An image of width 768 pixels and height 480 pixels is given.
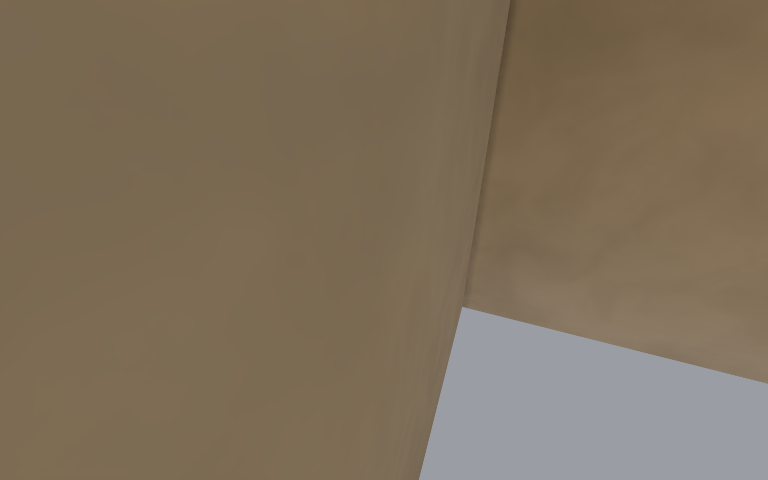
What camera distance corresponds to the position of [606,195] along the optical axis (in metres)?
1.487

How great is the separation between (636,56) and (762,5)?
0.339m

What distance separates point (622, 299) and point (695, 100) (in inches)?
41.98

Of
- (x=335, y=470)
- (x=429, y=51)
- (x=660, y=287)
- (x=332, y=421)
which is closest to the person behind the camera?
(x=332, y=421)

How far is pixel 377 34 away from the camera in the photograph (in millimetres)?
215

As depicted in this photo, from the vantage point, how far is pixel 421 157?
387 millimetres

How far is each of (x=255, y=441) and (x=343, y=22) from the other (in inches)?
9.71

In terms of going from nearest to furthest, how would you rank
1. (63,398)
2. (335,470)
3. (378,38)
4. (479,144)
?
(63,398) → (378,38) → (335,470) → (479,144)

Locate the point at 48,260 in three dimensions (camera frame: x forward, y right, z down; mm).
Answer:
(75, -85, 5)

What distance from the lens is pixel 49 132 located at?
0.232ft

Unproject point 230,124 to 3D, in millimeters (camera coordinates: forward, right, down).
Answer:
(116, -60, -45)

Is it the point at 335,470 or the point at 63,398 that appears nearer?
the point at 63,398

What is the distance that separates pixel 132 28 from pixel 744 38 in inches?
71.50

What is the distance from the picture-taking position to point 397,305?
41.0cm

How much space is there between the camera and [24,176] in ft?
0.224

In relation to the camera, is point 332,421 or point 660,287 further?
point 660,287

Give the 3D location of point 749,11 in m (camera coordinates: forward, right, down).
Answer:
(1.032, 1.277, -0.798)

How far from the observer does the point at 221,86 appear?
0.110 meters

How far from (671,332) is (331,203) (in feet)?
7.731

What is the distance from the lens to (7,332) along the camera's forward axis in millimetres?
70

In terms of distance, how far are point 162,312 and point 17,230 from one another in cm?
4.6

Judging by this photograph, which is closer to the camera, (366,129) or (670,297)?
(366,129)

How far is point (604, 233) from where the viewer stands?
5.189 feet
